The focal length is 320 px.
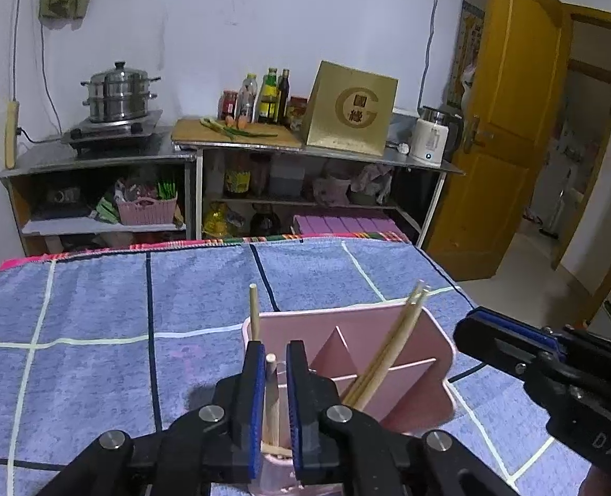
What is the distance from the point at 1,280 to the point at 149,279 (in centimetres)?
26.0

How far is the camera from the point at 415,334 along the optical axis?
9.88 inches

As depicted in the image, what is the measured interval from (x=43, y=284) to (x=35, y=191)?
36.61 inches

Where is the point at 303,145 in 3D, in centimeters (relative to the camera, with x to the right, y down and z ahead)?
(-0.4, -36.5, 111.1)

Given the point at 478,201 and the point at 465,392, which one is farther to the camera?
the point at 478,201

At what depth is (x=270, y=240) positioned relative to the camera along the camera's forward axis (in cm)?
54.1

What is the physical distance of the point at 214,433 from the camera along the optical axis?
0.231 feet

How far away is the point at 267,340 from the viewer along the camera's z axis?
220mm

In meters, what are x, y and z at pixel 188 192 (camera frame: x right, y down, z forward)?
(-0.396, -0.195, 1.045)

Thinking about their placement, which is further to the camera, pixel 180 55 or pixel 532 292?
pixel 532 292

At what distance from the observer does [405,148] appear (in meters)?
1.310

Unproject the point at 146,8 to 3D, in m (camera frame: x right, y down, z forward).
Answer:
(-0.648, -1.054, 0.973)

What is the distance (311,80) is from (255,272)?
1.232m

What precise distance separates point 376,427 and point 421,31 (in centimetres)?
183.0

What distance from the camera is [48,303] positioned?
1.069ft

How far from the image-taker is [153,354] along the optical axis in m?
0.313

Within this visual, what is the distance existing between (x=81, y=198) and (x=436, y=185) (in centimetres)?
147.8

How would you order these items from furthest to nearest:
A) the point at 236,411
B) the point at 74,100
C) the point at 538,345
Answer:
the point at 74,100, the point at 538,345, the point at 236,411

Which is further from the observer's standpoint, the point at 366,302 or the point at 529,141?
the point at 529,141

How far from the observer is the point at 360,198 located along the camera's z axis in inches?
62.78

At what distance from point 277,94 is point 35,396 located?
1392mm

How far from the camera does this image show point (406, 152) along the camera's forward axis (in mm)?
1309

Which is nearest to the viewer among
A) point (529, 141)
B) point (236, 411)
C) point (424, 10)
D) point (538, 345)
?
point (236, 411)
